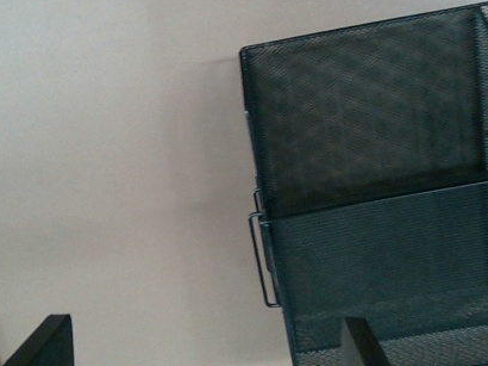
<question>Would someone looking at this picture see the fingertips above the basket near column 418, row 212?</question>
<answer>No.</answer>
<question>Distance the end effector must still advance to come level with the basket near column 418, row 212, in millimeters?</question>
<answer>The basket near column 418, row 212: 352 millimeters.</answer>
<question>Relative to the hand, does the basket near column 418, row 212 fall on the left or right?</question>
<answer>For the basket near column 418, row 212, it's right.</answer>
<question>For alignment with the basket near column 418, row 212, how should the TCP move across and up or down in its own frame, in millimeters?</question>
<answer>Move the gripper 213 millimeters to the right and 39 millimeters down.</answer>
